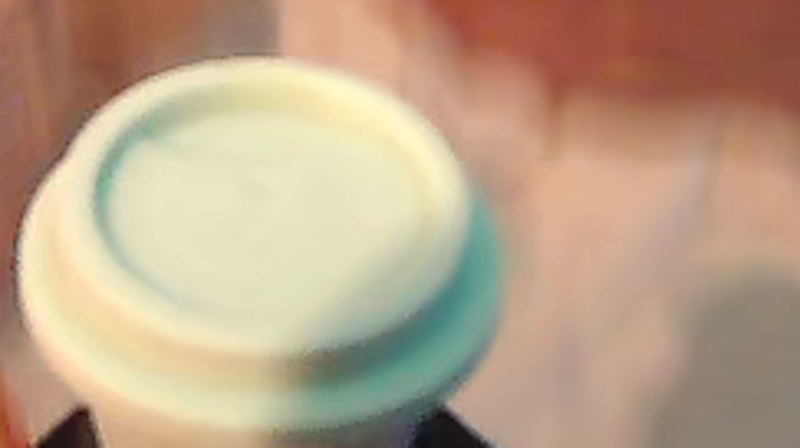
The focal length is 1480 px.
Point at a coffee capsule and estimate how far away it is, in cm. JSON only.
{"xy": [258, 298], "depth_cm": 10.1}
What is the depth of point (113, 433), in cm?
10.5
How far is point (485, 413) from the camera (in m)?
0.367
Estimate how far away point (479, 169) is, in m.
0.418
